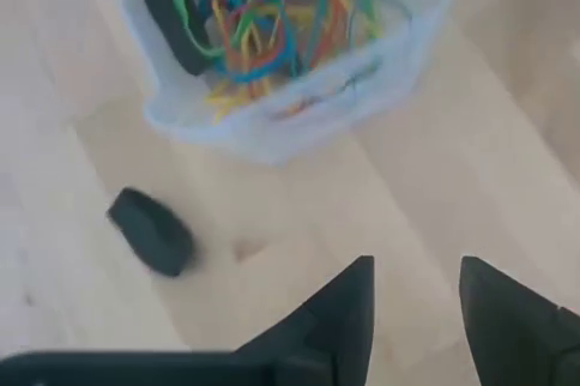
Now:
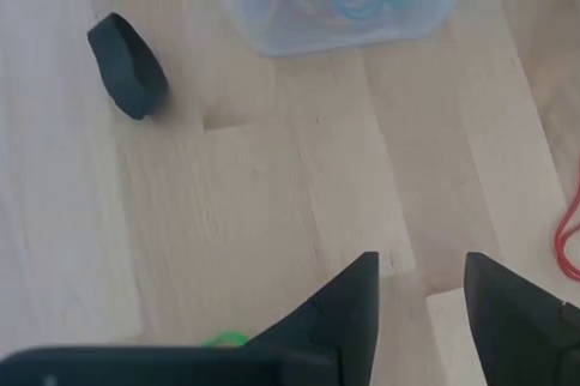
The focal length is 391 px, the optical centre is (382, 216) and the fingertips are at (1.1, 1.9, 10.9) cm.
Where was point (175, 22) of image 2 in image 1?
[177, 168]
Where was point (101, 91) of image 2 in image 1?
[135, 261]
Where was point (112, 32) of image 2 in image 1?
[128, 207]
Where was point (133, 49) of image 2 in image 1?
[152, 216]
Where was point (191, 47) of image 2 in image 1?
[199, 187]
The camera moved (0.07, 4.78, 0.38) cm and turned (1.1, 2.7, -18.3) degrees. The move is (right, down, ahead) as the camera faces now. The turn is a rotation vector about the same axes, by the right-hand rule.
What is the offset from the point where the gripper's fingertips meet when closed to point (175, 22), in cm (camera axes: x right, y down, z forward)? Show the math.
Match in image 1: (177, 168)
Lens distortion: small
Corrected for the turn = (177, 168) rotated by (-1.1, -2.7, 18.3) degrees = (179, 108)
Parallax in y = 108 - 22 = 86 px
Pixels from centre = 108 - 216 = -108 px
Depth = (focal length * move down - pixels from centre * move ahead) / parallax = (391 * 4.78 - (-108) * 0.38) / 86 = (1868.98 - (-41.04)) / 86 = 1910.02 / 86 = 22.2 cm
Right of the camera: about -11.9 cm
Down from the camera: about -11.2 cm
From the fingertips = (right, down, depth) - fingertips = (-11.9, -11.2, 22.2) - (1.1, 1.9, 10.9) = (-13.0, -13.1, 11.3) cm
Would closing now pinch that exact spot? no
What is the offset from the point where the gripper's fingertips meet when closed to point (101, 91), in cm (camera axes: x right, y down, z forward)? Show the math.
Match in image 1: (135, 261)
Lens distortion: small
Corrected for the turn = (135, 261) rotated by (-1.1, -2.7, 18.3) degrees = (106, 185)
Parallax in y = 185 - 91 = 94 px
Pixels from centre = 185 - 216 = -31 px
Depth = (focal length * move down - pixels from centre * move ahead) / parallax = (391 * 4.78 - (-31) * 0.38) / 94 = (1868.98 - (-11.78)) / 94 = 1880.76 / 94 = 20.0 cm
Right of the camera: about -14.6 cm
Down from the camera: about -6.5 cm
From the fingertips = (right, down, depth) - fingertips = (-14.6, -6.5, 20.0) - (1.1, 1.9, 10.9) = (-15.7, -8.4, 9.1) cm
Would closing now pinch that exact spot? no
